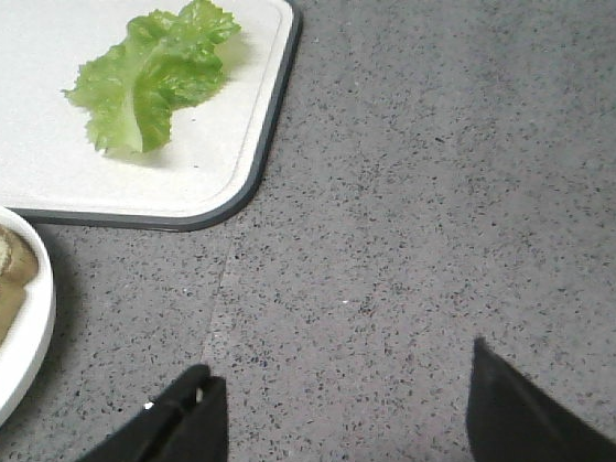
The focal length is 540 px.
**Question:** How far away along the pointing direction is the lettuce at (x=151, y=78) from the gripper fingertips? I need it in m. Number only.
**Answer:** 0.307

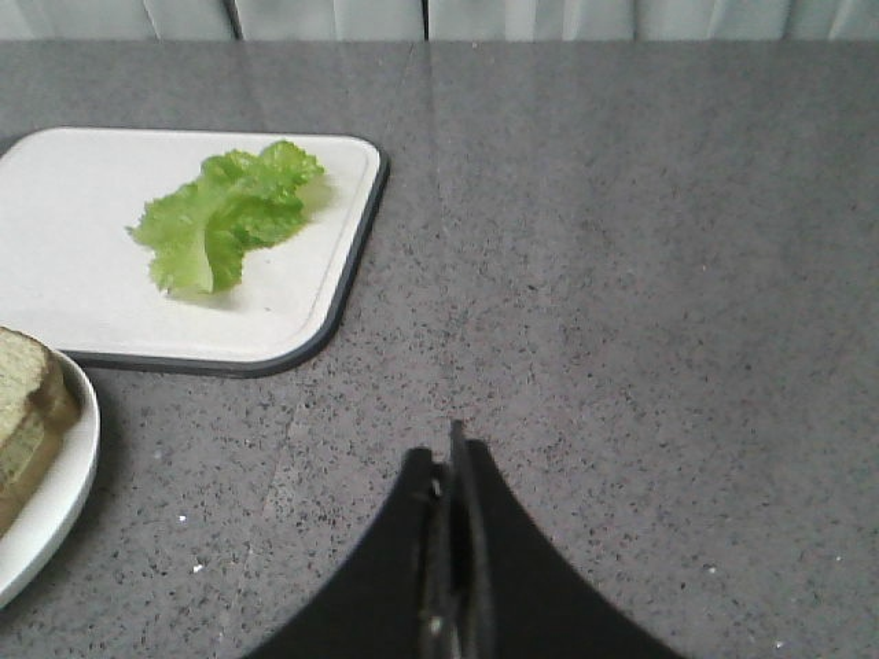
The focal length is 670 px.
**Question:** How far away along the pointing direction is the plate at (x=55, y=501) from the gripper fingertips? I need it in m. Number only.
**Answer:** 0.170

